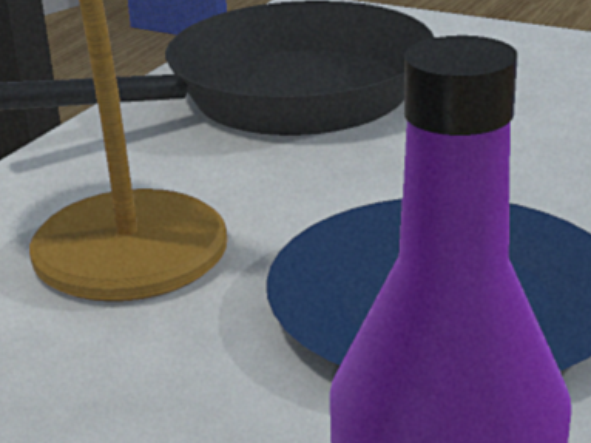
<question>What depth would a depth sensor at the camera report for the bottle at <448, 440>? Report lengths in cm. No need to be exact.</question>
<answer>35</answer>
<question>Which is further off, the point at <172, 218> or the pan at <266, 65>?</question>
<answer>pan at <266, 65></answer>
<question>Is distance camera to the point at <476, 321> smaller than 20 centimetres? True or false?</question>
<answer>false</answer>
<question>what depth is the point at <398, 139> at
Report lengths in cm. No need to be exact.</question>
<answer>99</answer>
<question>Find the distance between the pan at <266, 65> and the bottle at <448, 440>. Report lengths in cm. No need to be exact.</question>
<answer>82</answer>
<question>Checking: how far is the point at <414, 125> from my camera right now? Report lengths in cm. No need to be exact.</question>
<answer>33</answer>
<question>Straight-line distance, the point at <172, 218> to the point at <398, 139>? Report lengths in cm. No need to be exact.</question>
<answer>23</answer>
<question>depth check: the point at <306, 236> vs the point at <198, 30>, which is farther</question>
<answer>point at <198, 30></answer>
